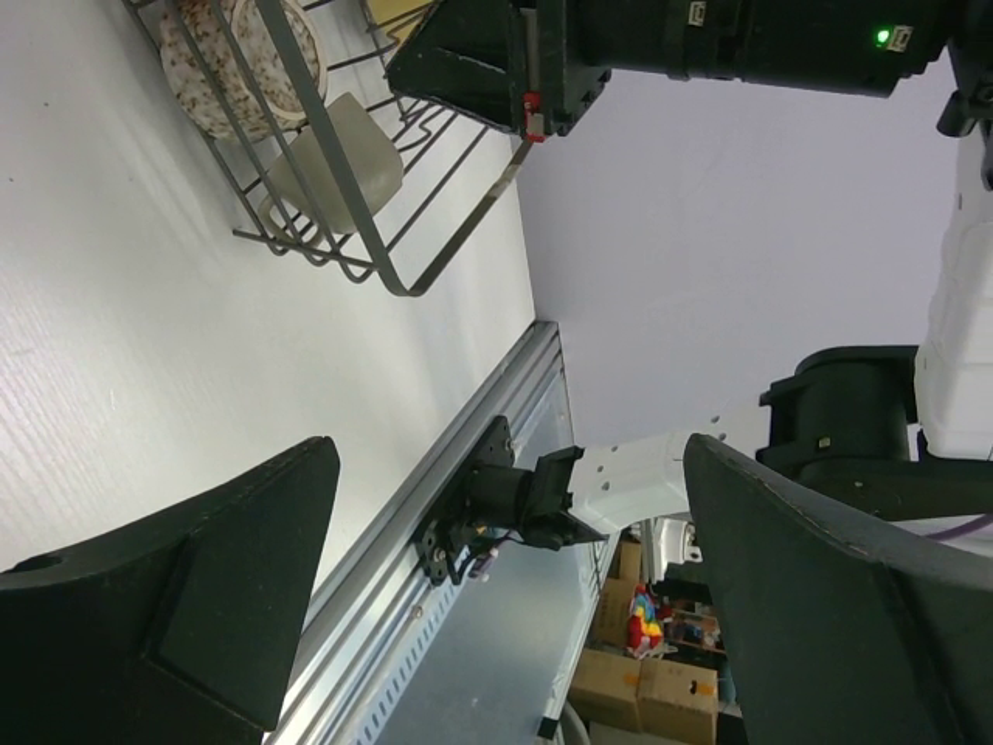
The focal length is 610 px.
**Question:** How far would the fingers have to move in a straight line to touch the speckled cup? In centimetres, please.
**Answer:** 24.9

